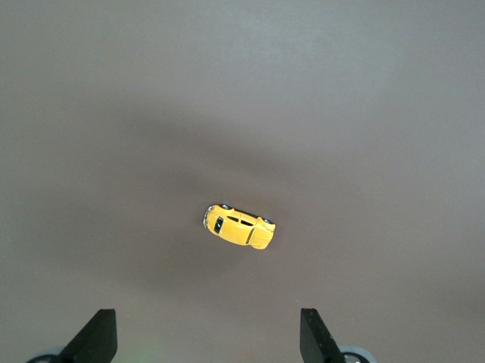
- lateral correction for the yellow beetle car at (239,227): right by 2.6 centimeters
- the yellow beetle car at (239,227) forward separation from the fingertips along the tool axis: 29.6 centimeters
